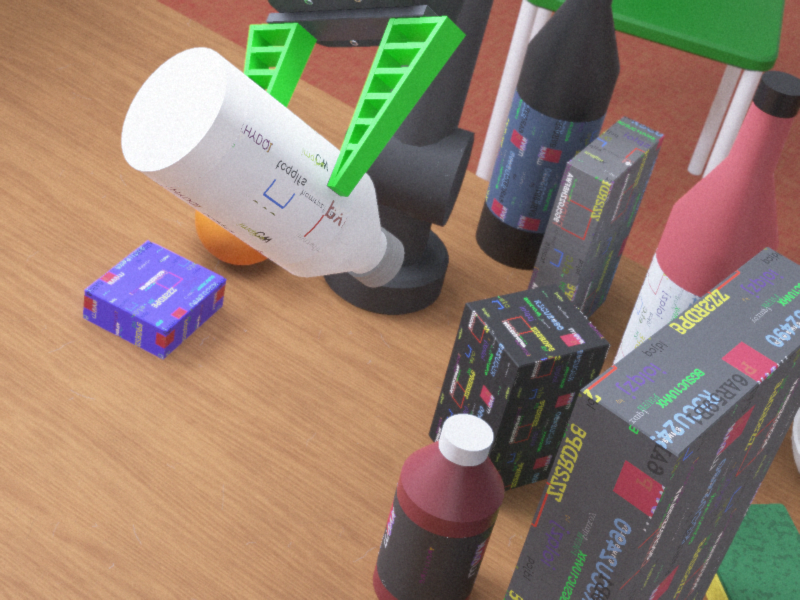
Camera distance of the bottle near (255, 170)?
I'd estimate 640mm.
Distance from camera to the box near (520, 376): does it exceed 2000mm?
no
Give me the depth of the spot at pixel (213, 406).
Its depth is about 1009mm.
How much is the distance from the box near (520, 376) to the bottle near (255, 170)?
Around 329mm, point to point.
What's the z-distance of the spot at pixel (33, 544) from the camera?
It's about 884mm away.
